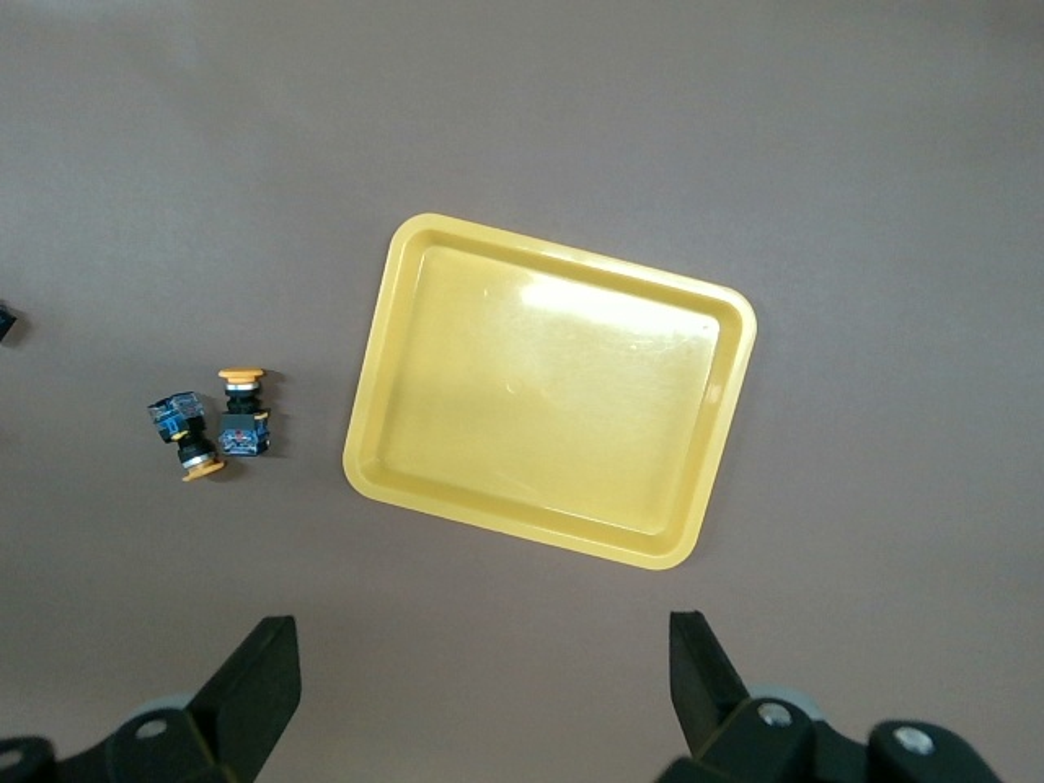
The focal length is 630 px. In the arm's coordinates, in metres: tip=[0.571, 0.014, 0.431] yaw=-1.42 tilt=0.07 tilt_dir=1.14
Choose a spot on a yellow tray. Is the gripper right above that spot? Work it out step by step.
Yellow tray: at (548, 387)
Going straight down, the gripper lands at: (536, 421)
Gap right in the image ≈ 0.013 m
Gap up in the image ≈ 0.032 m
Image right, in the arm's axes = (cos(yaw), sin(yaw)) = (cos(-1.42), sin(-1.42)) = (0.150, -0.989)
Image up, in the arm's axes = (-sin(yaw), cos(yaw)) = (0.989, 0.150)
Move = gap right × image right + gap up × image up = 0.013 × (0.150, -0.989) + 0.032 × (0.989, 0.150) = (0.034, -0.008) m
Target = tip + move = (0.571, 0.014) + (0.034, -0.008) = (0.605, 0.006) m
Distance to move = √(0.034² + (-0.008)²) = 0.035 m
Lined up (within 0.02 m)? 0.035 ≥ 0.02, so no
